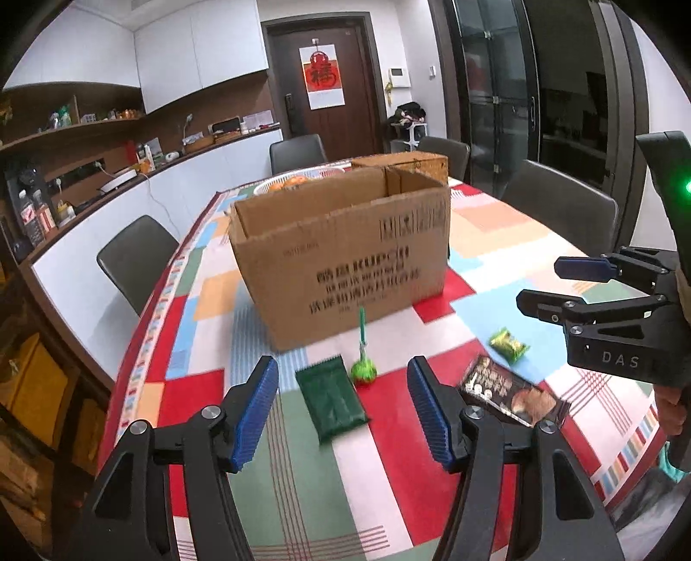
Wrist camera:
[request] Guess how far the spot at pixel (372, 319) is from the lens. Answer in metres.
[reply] 0.324 m.
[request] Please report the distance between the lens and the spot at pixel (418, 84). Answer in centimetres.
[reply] 174.4 cm.
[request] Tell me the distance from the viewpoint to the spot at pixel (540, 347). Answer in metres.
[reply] 0.246 m.
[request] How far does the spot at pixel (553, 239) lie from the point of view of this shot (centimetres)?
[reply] 41.1 cm.
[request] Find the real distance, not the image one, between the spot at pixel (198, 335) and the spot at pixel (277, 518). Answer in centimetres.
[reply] 28.1 cm.
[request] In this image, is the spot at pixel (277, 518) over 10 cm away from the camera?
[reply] Yes.
